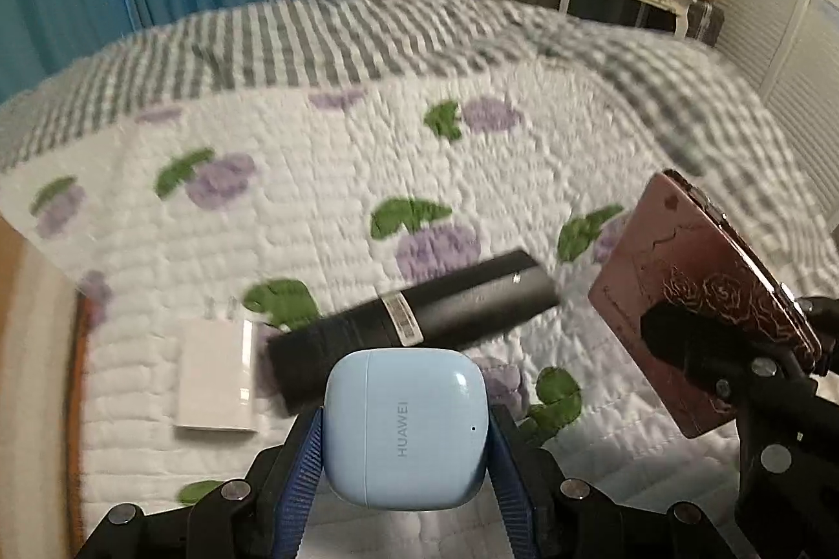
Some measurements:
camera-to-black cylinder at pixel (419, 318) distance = 188 millimeters
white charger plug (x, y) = (218, 386)
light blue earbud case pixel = (409, 428)
